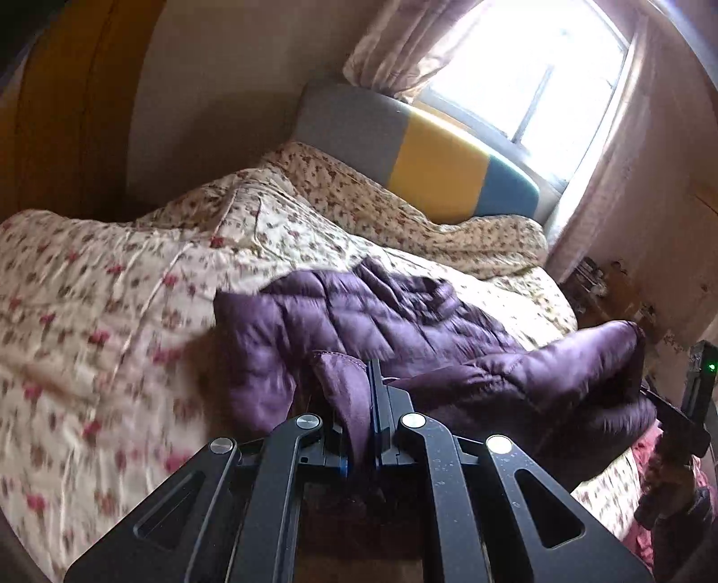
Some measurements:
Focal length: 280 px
Along the viewing direction, how far away is point <173, 313>? Answer in cm. Tell me briefly. The depth is 25.4 cm.
Okay, point <566, 166> versus point <311, 182>: which one's closer to the camera? Tell me briefly. Point <311, 182> is closer to the camera.
In the actual world, point <568, 295> is how far from point <425, 168>? Answer in cm. Tell me briefly. Roughly 129.2 cm.
nearer the camera? point <425, 168> or point <568, 295>
Tell me briefly. point <425, 168>
How far is point <566, 166> away from point <198, 435>? Answer in cm. Tell me briefly. Around 183.0 cm, point to point.
